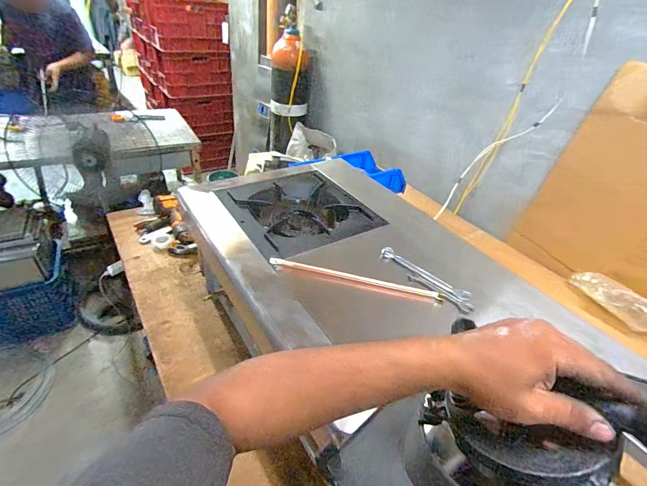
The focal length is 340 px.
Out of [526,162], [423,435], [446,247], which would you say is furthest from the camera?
[526,162]

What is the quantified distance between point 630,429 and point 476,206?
1225mm

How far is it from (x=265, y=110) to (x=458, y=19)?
1.324 m

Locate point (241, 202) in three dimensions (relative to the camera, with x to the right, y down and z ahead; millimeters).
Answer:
(-188, -91, 781)

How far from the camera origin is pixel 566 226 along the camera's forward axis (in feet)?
3.776

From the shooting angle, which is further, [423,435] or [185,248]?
[185,248]

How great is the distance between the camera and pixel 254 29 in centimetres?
229.8

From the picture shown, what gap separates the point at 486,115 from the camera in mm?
1338

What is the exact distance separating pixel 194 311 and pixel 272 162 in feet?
3.828

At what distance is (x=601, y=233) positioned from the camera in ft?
3.522

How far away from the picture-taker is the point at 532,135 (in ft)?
3.778

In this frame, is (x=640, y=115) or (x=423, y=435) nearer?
(x=423, y=435)

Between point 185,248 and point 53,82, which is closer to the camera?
point 185,248

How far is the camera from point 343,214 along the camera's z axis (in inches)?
31.68

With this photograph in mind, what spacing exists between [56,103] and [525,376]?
2.935m

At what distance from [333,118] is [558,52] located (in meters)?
1.092

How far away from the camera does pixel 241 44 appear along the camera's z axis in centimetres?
245.7

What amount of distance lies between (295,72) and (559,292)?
1.725 meters

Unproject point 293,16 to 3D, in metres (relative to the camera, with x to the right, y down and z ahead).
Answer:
(-0.169, -1.293, 1.959)

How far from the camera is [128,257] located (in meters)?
1.056

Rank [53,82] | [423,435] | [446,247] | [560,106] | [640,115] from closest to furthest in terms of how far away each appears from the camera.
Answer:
[423,435] < [446,247] < [640,115] < [560,106] < [53,82]

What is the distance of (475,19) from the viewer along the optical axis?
49.87 inches

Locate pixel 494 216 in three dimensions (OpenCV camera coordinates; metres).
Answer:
(0.661, -0.101, 1.323)
